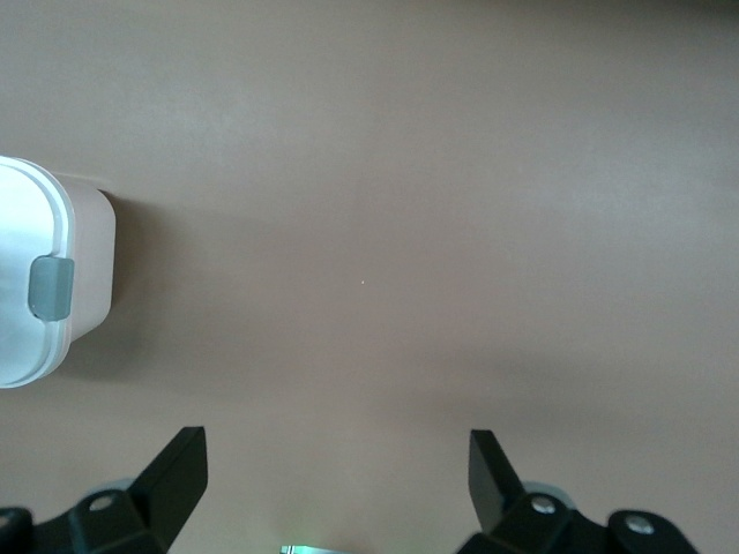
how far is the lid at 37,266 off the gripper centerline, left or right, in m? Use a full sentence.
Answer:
The TCP must translate sideways to align with the lid at 37,266, by 0.321m left.
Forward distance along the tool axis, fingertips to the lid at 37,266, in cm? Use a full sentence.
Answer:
Looking down the gripper's axis, the fingertips are behind the lid at 37,266 by 28.8cm.
